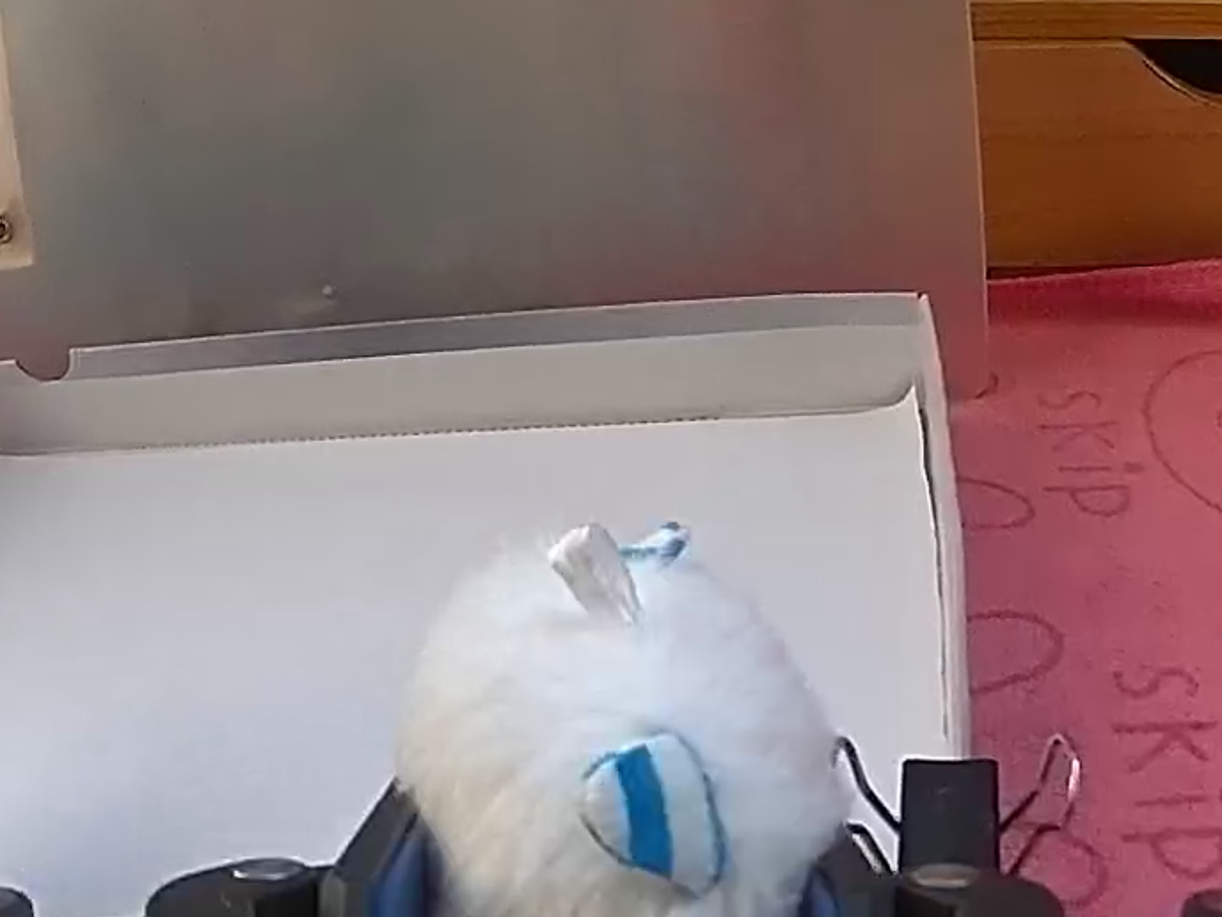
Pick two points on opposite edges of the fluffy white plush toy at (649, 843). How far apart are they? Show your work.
Physical size: about 3.7 cm
Endpoints: (442, 869), (842, 820)
Apparent size = sqrt((842 - 442)^2 + (869 - 820)^2) = 403 px
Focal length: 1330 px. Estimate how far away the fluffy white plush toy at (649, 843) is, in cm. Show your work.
Depth = focal length * physical size / apparent size = 1330 * 3.7 / 403 = 12.2 cm
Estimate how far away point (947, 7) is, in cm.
31.2
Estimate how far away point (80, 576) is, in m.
0.338
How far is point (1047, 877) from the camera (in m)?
0.222
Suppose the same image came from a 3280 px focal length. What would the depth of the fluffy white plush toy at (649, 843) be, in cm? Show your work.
Depth = focal length * physical size / apparent size = 3280 * 3.7 / 403 = 30.1 cm
